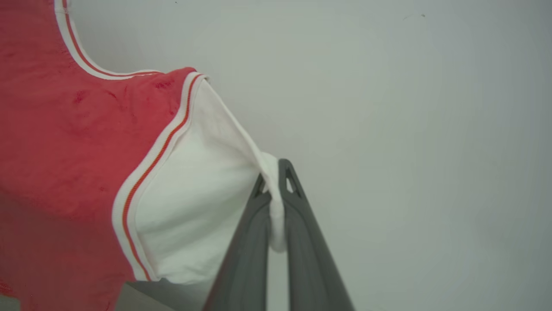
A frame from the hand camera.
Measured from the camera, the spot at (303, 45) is 26.4 centimeters away.
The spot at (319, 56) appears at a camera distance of 26.3 centimeters.
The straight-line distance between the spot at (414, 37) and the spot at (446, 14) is 3.9 centimeters.
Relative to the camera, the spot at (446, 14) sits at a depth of 22.7 centimeters.
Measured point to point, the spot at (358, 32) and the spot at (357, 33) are 0.1 centimeters apart.
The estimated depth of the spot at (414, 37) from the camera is 24.0 centimeters.
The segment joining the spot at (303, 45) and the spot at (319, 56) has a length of 2.4 centimeters.
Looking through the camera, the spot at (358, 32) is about 25.0 centimeters away.
